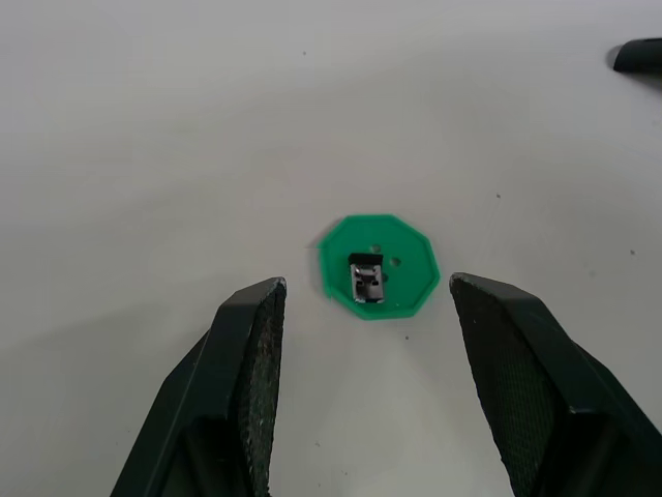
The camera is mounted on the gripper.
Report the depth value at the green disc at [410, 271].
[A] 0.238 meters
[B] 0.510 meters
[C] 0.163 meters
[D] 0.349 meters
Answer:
[C] 0.163 meters
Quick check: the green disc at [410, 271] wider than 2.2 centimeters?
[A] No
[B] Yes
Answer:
[B] Yes
